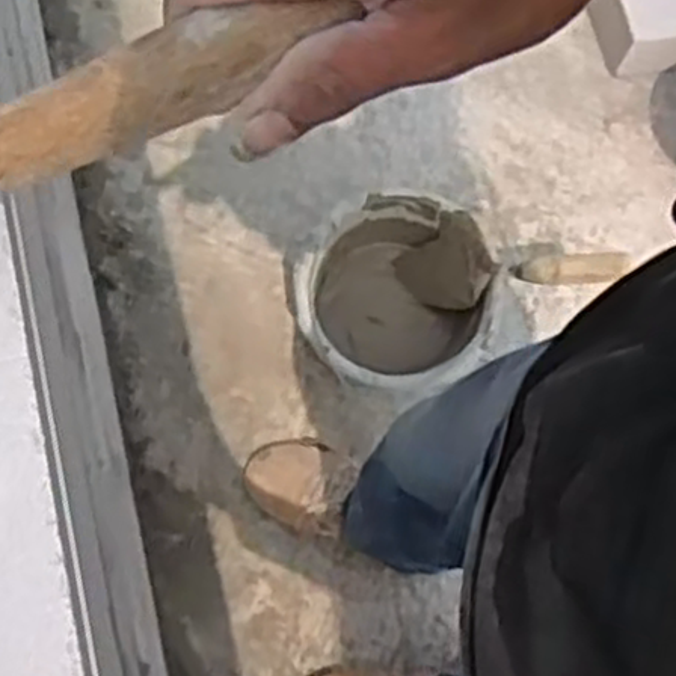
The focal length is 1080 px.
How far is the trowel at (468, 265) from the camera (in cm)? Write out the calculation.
Opposite edges: (416, 215), (627, 270)
Actual span ~ 26.8 cm
Apparent span = sqrt((627 - 416)**2 + (270 - 215)**2) = 218 px
Distance = focal length * actual span / apparent span = 1080 * 26.8 / 218 = 132.8 cm
